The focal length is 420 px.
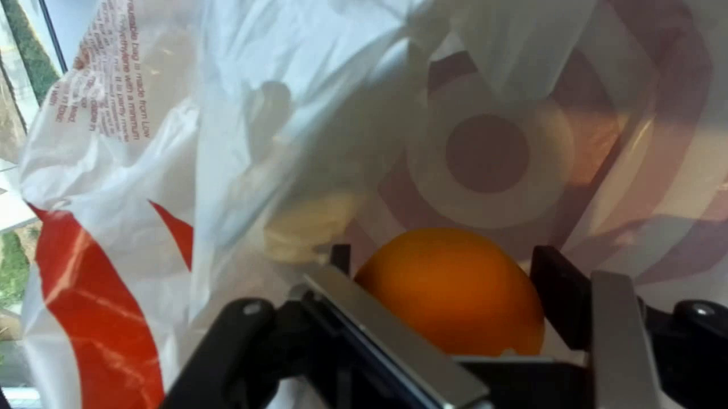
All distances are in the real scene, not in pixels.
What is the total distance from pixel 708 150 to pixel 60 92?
323 millimetres

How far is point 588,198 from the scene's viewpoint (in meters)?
0.22

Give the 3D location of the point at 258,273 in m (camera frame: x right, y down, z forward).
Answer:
(-0.040, 0.025, 0.154)

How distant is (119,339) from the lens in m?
0.15

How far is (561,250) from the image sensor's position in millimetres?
229

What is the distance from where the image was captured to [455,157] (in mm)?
226

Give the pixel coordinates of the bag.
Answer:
(244, 85)

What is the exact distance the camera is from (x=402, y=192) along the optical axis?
24.0cm

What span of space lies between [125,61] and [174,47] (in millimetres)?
28

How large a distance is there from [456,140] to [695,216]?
0.402 ft

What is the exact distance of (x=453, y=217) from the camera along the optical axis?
23.7cm

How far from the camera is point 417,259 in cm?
14.4

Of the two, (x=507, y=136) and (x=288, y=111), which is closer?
(x=288, y=111)

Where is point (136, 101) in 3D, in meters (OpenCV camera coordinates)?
(-0.118, -0.054, 0.215)

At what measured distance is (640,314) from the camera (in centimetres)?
10.7

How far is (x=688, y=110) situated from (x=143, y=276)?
25.0 centimetres

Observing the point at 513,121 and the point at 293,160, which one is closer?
the point at 293,160

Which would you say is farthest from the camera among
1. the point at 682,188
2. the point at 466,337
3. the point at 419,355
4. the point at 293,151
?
the point at 682,188
